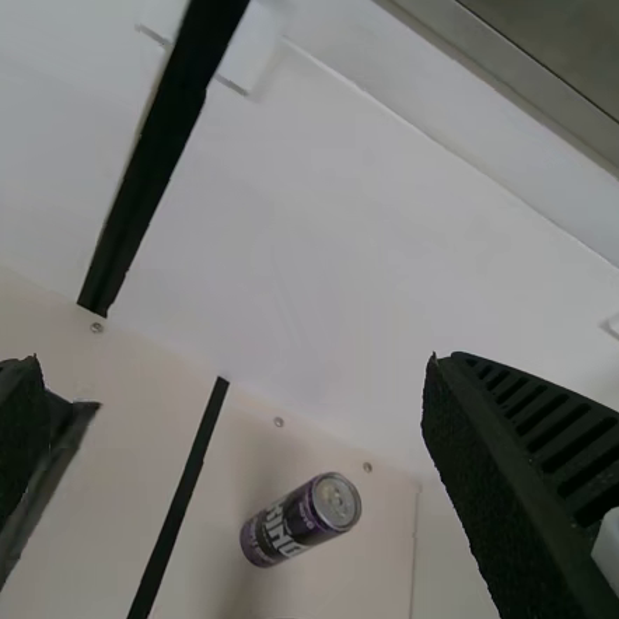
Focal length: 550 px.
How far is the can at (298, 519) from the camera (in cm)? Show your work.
Physical span ~ 5.3 cm
Opposite edges: (284, 496), (314, 545)
Apparent span = sqrt((314 - 284)**2 + (545 - 496)**2) = 57 px
Distance = focal length * physical span / apparent span = 550 * 5.3 / 57 = 51.1 cm
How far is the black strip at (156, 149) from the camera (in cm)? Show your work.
Physical span ~ 3.7 cm
Opposite edges: (138, 142), (178, 159)
Apparent span = sqrt((178 - 138)**2 + (159 - 142)**2) = 43 px
Distance = focal length * physical span / apparent span = 550 * 3.7 / 43 = 47.3 cm
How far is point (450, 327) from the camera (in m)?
0.568
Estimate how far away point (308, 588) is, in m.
0.612
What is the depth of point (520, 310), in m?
0.533
